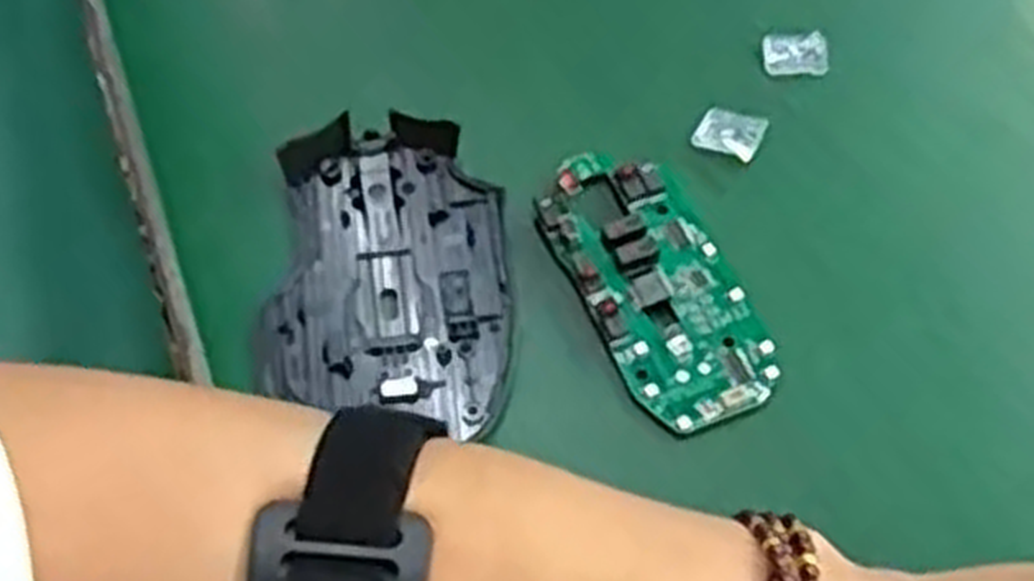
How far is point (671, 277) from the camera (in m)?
0.373
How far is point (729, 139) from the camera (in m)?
0.401
